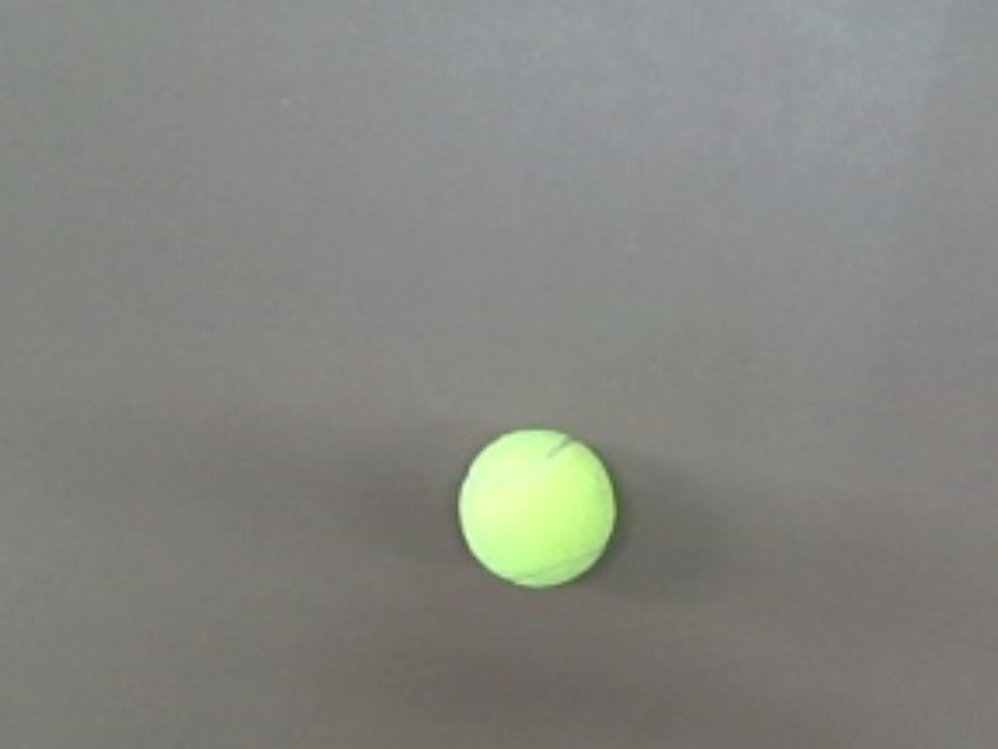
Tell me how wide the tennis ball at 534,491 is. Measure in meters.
approximately 0.064 meters
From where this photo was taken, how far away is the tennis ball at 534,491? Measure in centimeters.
approximately 55.4 centimeters
